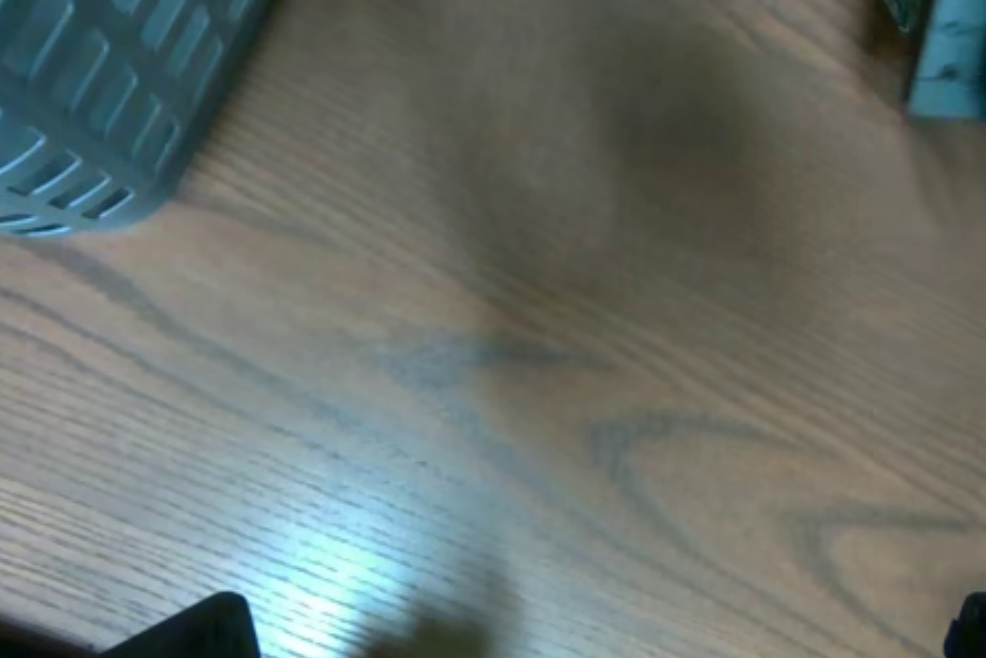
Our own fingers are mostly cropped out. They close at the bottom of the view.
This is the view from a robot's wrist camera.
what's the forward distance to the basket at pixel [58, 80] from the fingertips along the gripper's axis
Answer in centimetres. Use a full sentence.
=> In the pointing direction, the distance still to close between the jaws and the basket at pixel [58, 80] is 13.7 cm.
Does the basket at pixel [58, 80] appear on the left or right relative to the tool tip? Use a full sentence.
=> With the gripper as reference, the basket at pixel [58, 80] sits to the left.
